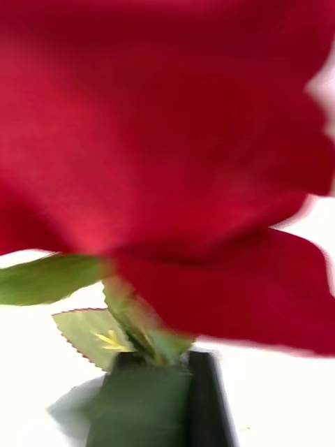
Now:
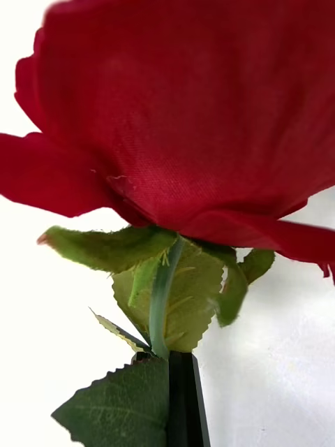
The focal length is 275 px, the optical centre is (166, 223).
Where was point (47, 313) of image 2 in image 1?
out of view
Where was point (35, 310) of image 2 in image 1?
out of view
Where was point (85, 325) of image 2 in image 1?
out of view
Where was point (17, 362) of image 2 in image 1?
out of view
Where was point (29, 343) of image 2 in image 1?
out of view
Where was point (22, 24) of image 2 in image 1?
out of view
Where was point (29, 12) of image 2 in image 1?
out of view
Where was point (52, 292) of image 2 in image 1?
out of view
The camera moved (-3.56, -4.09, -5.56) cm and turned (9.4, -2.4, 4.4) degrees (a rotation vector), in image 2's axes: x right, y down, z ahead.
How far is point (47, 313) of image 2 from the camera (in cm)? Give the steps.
Same point in image 1: out of view, so can't triangulate
Depth by eye ≈ 17.1 cm
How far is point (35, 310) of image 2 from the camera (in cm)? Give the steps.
Same point in image 1: out of view, so can't triangulate
Depth by eye ≈ 17.2 cm
